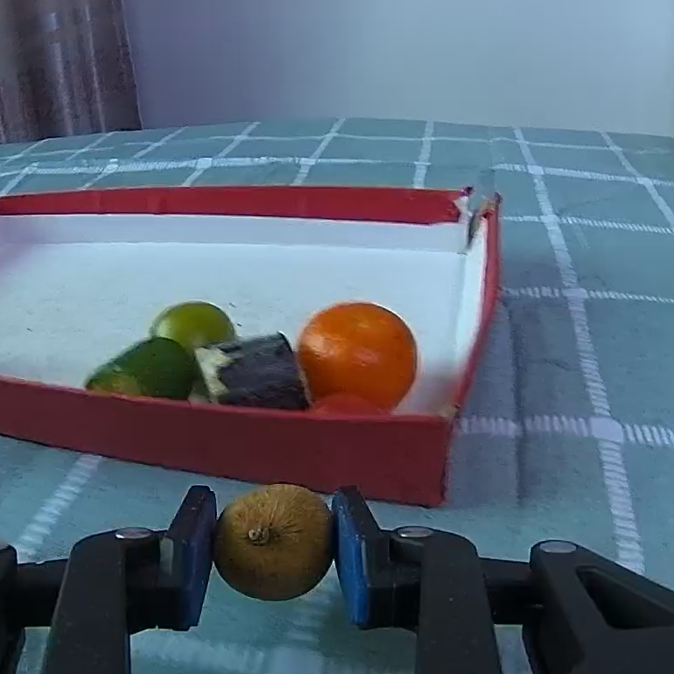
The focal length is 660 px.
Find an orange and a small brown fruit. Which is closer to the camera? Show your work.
Orange: at (359, 354), depth ≈ 21.5 cm
Small brown fruit: at (273, 540), depth ≈ 12.1 cm
Compare the depths: 12.1 < 21.5
Answer: small brown fruit
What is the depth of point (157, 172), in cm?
54.2
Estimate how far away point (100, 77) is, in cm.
130.4
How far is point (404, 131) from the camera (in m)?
0.599
